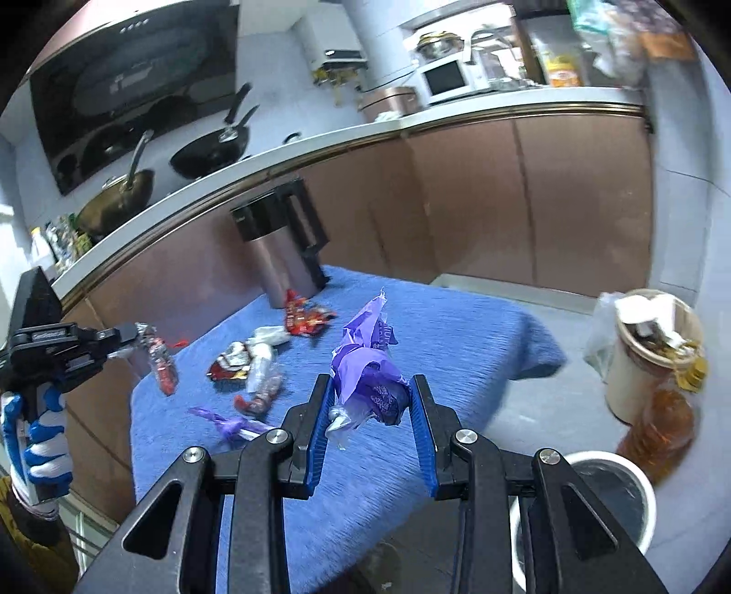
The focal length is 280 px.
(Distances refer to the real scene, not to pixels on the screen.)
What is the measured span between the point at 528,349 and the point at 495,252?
0.778m

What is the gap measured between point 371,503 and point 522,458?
17.9 centimetres

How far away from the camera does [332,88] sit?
1268 millimetres

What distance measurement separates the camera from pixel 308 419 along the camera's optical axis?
0.086 m

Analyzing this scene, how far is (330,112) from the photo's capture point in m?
1.310

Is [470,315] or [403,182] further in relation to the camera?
[403,182]

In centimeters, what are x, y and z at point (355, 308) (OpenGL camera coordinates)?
(-2.8, 0.3, -49.1)

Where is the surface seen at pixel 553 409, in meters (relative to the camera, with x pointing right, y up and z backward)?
(0.512, -0.280, -0.636)

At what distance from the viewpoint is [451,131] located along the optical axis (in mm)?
829

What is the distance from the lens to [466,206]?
98.6 cm

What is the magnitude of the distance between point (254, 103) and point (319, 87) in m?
0.424

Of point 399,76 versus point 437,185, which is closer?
point 437,185

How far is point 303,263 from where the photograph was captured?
561mm

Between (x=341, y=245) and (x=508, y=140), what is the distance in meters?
0.664

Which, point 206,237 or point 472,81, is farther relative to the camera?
point 472,81

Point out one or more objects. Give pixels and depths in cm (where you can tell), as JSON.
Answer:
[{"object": "full cream trash can", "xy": [648, 347]}, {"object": "amber bottle", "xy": [662, 429]}, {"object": "crumpled purple wrapper", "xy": [369, 366], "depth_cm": 11.0}, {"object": "white bin", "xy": [607, 493]}, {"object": "steel kettle", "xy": [283, 247], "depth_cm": 53.2}, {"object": "blue cloth", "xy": [456, 328], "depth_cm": 35.5}]

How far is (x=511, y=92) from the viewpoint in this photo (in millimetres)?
587

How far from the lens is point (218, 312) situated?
0.641 meters
